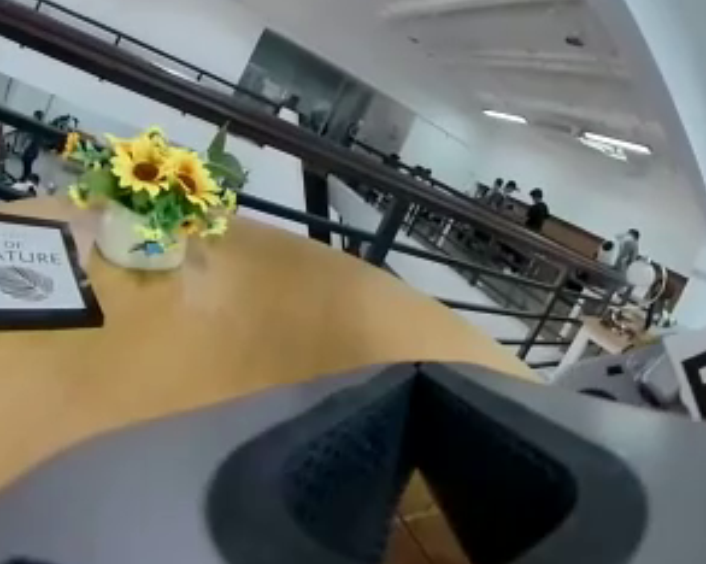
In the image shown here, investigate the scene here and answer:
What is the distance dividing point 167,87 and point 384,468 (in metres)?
0.856

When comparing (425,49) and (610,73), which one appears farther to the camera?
(425,49)

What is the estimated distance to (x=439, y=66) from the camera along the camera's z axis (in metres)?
5.173

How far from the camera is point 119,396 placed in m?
0.309

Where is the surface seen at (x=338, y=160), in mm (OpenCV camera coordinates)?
(-44, -323, 944)

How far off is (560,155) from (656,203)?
1.704 metres

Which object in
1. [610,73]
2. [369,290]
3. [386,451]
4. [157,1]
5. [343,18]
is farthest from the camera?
[343,18]

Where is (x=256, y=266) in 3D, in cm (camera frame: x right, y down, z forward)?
(-17.1, -2.5, 65.6)

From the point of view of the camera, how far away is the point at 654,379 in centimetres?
18.1

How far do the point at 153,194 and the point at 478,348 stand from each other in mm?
649

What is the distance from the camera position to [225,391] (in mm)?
380

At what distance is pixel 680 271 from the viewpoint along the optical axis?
3.950m

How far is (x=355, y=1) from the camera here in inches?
183.13

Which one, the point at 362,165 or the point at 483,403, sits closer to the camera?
the point at 483,403

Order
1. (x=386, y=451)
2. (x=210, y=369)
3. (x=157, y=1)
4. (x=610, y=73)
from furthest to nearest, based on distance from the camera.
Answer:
(x=157, y=1) → (x=610, y=73) → (x=210, y=369) → (x=386, y=451)

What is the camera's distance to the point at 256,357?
448 mm

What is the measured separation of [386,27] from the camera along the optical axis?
496.2 centimetres

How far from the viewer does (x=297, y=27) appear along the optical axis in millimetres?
4727

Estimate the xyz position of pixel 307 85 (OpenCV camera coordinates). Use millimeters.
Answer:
(-848, -3208, 5492)

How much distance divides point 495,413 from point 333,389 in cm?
4.1

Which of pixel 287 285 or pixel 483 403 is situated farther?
pixel 287 285

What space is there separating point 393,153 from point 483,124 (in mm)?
1632

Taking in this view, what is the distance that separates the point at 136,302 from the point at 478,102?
6.134 metres
